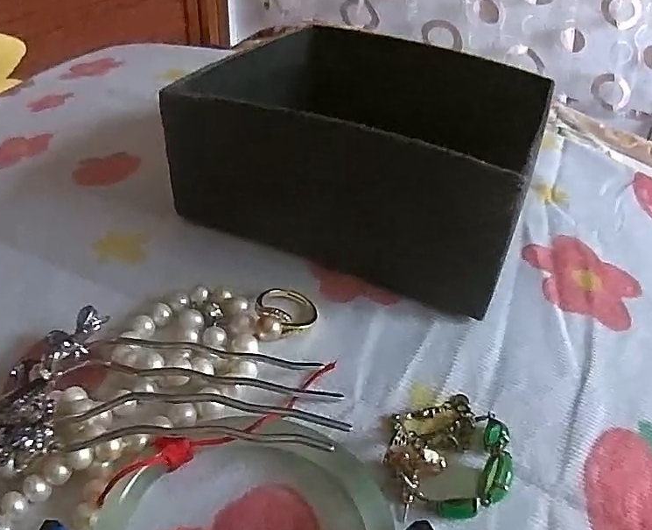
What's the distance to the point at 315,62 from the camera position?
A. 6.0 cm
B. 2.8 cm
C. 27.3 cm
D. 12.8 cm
C
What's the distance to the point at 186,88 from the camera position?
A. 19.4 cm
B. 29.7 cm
A
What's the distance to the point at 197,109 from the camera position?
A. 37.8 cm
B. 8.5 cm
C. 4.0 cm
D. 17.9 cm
D
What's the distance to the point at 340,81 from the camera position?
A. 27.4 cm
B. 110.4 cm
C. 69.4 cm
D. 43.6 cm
A
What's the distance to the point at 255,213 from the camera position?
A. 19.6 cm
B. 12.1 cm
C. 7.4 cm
A
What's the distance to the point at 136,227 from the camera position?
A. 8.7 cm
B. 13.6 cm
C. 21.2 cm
C
